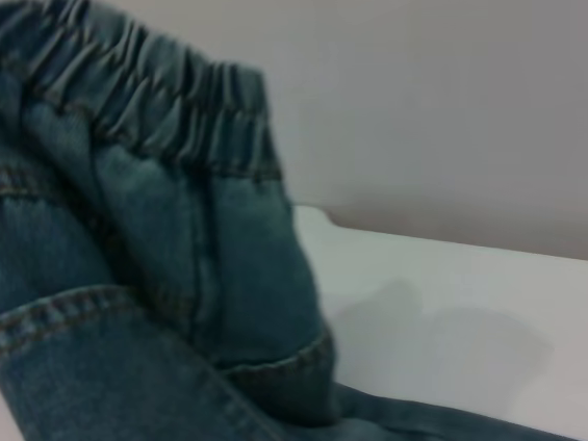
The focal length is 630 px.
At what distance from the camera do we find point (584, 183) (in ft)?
1.24

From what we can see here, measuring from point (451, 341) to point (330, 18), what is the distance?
0.22m

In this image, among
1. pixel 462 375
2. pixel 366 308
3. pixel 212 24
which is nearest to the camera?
pixel 462 375

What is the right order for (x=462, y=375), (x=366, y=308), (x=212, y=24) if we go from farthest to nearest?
(x=212, y=24), (x=366, y=308), (x=462, y=375)

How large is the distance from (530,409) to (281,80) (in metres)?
0.30

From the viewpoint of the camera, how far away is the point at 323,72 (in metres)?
0.46

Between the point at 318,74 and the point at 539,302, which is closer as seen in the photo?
the point at 539,302

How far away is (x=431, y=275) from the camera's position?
1.390 ft

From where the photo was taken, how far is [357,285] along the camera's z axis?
1.457 ft

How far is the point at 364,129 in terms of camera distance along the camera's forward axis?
465 mm

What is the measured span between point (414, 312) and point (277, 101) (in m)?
0.21

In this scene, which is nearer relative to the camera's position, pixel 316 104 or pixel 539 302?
pixel 539 302

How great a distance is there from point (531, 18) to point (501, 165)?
101 millimetres

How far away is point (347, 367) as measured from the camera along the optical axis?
373 mm

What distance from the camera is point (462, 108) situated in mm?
400

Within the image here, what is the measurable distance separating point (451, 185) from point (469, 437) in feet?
0.65

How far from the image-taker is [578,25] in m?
0.33

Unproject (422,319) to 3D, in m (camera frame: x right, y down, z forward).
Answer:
(0.079, 0.061, 0.387)

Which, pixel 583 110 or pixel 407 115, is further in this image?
pixel 407 115

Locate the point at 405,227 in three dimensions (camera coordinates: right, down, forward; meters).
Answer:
(0.089, 0.005, 0.503)

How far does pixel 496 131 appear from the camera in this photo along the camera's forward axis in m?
0.39

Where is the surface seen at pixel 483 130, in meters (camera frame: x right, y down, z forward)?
(0.120, -0.057, 0.400)

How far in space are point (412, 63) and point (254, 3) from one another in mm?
129
